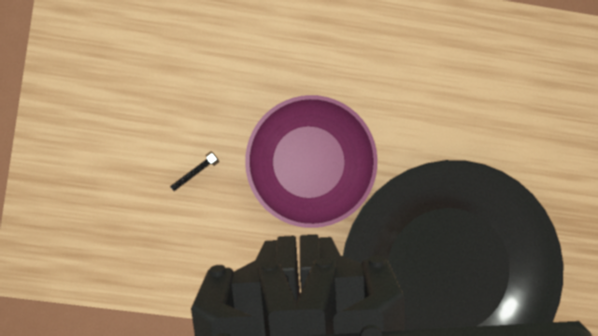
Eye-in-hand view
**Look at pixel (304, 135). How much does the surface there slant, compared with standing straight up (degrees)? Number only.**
90

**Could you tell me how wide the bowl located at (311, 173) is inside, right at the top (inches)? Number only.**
3

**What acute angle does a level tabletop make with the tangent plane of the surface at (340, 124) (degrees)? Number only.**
50

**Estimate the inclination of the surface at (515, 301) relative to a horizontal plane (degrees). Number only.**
25

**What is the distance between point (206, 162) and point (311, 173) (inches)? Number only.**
3

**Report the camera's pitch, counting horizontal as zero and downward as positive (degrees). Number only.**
86

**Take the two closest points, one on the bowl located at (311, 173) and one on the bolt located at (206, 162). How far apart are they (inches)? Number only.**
1

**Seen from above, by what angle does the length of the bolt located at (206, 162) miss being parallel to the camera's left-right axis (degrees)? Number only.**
37

